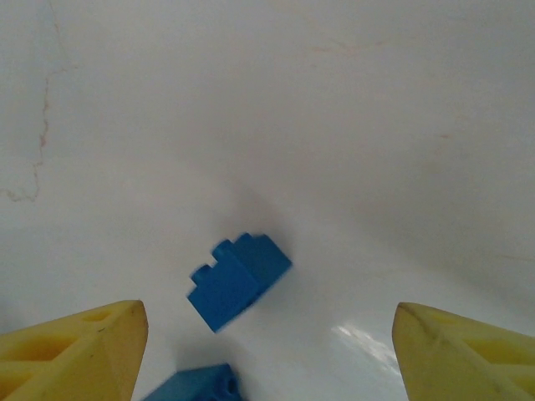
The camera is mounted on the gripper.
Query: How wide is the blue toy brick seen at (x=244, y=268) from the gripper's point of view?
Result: I'd put it at 24 mm.
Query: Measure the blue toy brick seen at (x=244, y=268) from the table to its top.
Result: It's 31 mm tall.
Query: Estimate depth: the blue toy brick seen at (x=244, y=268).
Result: Depth: 121 mm.
